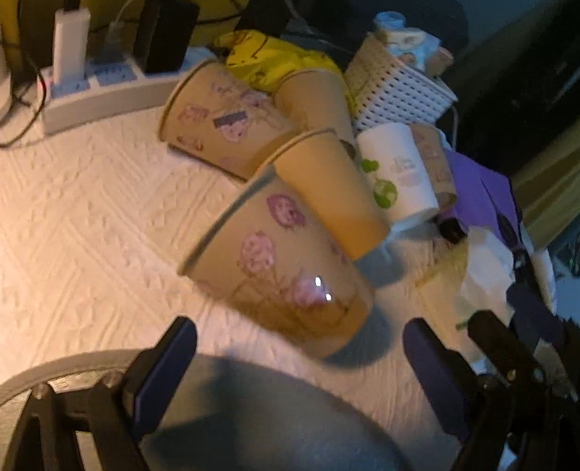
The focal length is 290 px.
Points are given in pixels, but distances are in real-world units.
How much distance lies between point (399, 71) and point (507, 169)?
805mm

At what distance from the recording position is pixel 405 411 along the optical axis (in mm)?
164

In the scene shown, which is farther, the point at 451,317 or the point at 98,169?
the point at 451,317

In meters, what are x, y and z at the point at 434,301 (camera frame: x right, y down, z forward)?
(0.119, 0.053, 0.210)

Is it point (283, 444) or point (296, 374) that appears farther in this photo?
point (296, 374)

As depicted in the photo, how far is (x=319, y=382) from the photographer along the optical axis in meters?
0.153

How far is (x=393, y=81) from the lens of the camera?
241 millimetres

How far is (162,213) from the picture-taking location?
0.170 m

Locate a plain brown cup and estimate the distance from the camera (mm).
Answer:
(332, 192), 165 mm

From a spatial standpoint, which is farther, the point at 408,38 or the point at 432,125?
the point at 432,125

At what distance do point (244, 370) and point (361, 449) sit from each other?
0.297 feet

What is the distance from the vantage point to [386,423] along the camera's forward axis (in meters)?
0.153

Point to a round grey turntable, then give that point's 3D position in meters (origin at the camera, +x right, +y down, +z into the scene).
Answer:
(252,456), at (-0.020, 0.112, 0.113)

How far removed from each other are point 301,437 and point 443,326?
151mm

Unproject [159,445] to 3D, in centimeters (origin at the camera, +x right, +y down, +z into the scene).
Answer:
(-6.4, 10.0, 10.0)

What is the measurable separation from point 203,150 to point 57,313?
137 mm

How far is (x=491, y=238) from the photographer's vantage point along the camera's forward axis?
229 millimetres

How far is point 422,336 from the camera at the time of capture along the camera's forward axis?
9.1cm

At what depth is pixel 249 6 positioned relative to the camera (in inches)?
8.90
